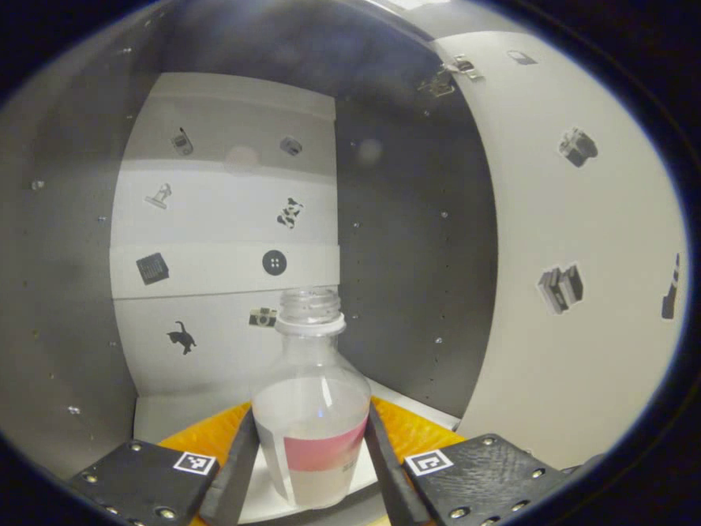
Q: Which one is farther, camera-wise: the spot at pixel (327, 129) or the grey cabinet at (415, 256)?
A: the spot at pixel (327, 129)
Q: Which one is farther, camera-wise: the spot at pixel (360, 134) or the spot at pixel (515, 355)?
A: the spot at pixel (360, 134)
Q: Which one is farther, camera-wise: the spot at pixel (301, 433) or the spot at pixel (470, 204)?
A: the spot at pixel (470, 204)
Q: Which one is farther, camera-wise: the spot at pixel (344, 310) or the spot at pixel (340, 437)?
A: the spot at pixel (344, 310)
